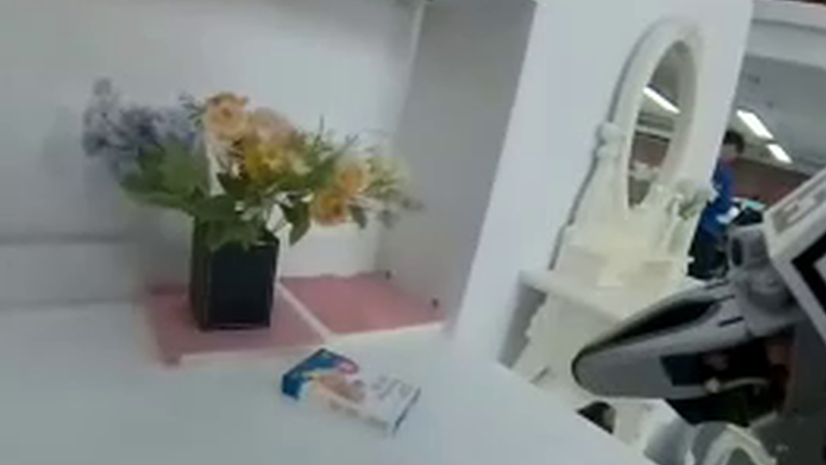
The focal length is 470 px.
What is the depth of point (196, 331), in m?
0.54
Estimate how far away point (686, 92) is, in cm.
146.7
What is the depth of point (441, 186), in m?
0.74
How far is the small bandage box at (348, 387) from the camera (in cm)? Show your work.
True size ~ 13.5 cm
Edge pixels: (293, 367), (408, 409)
Size in the image = sqrt((408 - 293)**2 + (409 - 367)**2) = 122 px
Distance = focal length * true size / size in the image = 470 * 13.5 / 122 = 52.0 cm
